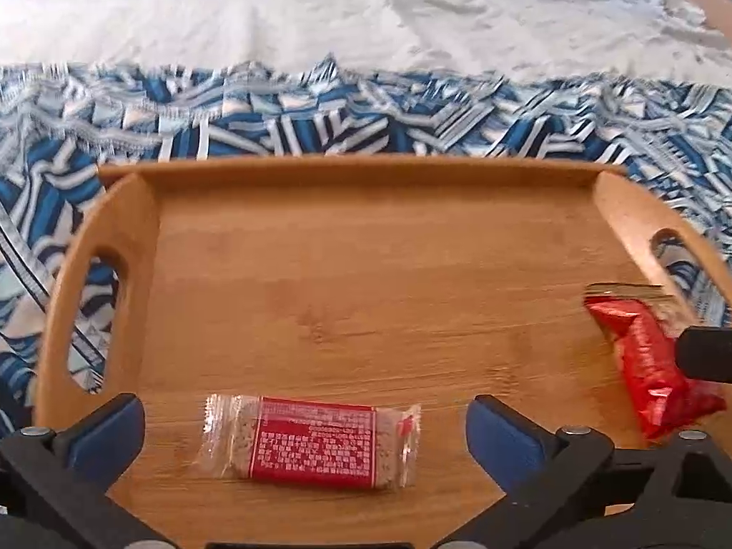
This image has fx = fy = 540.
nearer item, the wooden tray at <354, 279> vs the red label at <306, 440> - The red label.
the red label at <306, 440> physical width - 4.7 cm.
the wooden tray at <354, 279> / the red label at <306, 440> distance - 10.2 cm.
